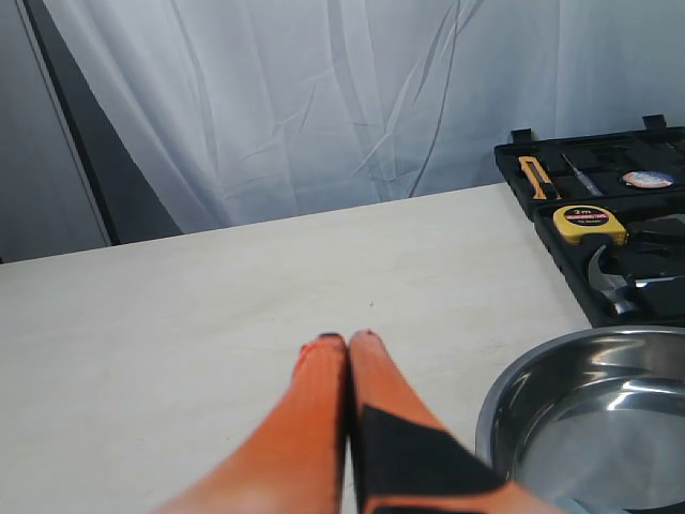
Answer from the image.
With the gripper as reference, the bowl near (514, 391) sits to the right.
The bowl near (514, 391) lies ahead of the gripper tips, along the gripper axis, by 7.3 inches.
